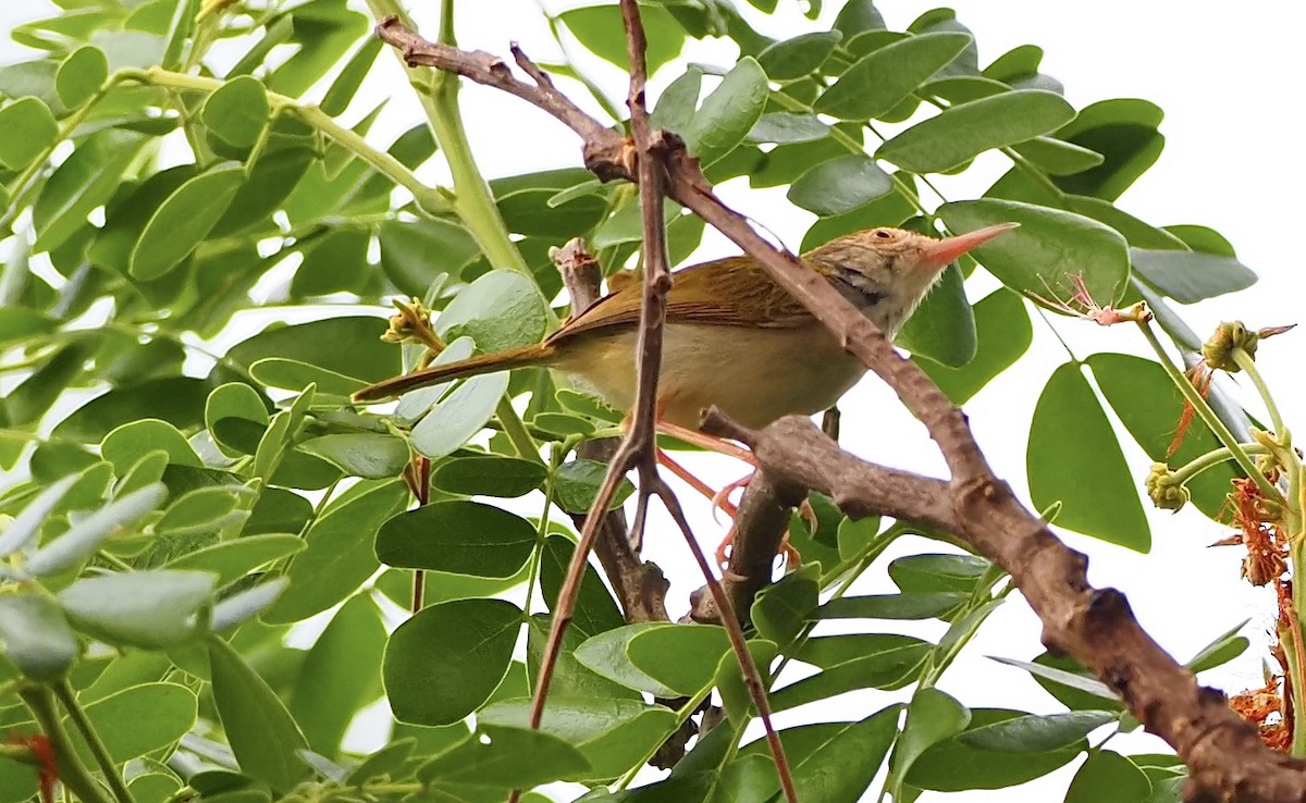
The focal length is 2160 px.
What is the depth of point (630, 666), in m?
0.28
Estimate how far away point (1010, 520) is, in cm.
21.8
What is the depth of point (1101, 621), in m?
0.21
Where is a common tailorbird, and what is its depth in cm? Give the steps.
Pixel: (736, 333)
Edges: (354, 396), (1012, 223)
Size in pixels = √((1012 − 354)² + (396 − 223)²) = 680 px
Real size ≈ 11.7 cm
Depth = focal length × real size / size in pixels = 2160 × 11.7 / 680 = 37.2 cm
